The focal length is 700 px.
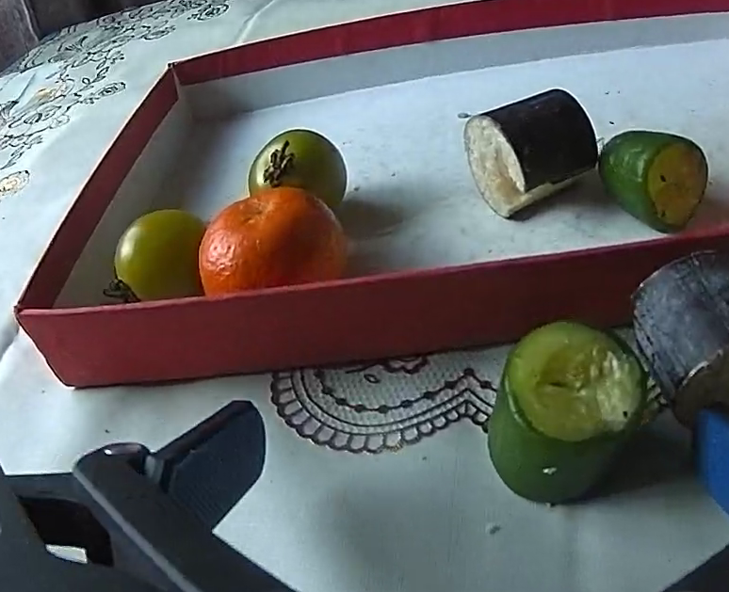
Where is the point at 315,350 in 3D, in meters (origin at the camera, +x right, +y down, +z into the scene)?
(-0.013, 0.015, 0.193)

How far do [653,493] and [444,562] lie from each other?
50mm

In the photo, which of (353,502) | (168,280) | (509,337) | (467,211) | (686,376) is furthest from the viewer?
(467,211)

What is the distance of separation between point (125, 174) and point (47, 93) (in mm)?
260

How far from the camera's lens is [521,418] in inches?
5.38

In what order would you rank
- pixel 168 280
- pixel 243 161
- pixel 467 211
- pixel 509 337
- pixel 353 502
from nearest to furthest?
1. pixel 353 502
2. pixel 509 337
3. pixel 168 280
4. pixel 467 211
5. pixel 243 161

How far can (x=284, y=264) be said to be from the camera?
7.61 inches

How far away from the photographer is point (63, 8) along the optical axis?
65.5cm

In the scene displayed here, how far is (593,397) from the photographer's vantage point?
0.455 feet

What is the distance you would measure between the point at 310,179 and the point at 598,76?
0.491ft

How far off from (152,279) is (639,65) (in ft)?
0.754

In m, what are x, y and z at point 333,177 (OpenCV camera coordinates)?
(-0.011, -0.040, 0.235)

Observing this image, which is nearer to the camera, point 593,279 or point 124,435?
point 593,279

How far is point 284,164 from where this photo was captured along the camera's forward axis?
224 mm

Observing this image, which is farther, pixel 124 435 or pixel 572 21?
pixel 572 21

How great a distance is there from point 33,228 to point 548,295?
0.815 ft

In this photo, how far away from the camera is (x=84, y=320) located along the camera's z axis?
0.623ft

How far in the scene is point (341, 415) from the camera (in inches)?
7.34

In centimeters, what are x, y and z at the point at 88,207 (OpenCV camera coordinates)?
(-10.3, -3.1, 24.4)

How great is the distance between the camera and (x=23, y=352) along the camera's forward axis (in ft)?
0.785

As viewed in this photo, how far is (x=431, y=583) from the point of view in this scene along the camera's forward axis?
0.143m

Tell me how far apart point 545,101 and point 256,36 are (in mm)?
280

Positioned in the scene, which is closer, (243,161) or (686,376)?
(686,376)
